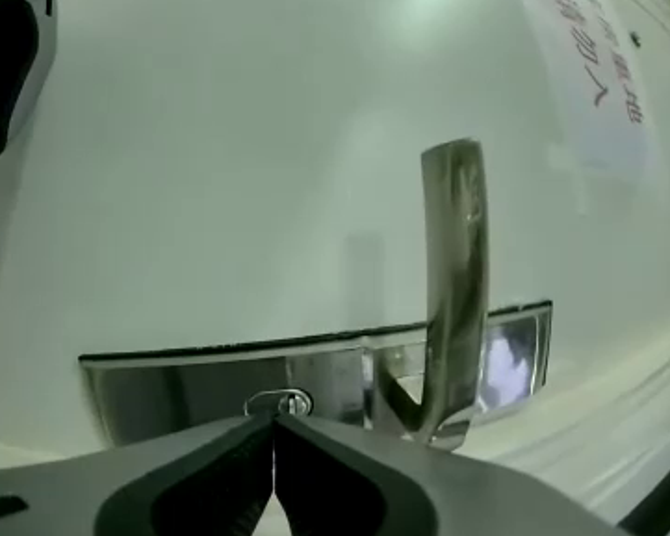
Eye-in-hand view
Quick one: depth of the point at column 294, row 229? 16.3 cm
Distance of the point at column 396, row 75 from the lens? 16.9 cm
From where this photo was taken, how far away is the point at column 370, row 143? 16.9 cm
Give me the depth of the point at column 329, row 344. 16.7 cm
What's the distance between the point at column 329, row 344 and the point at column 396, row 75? 17.8 cm
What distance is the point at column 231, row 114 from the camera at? 15.0 cm
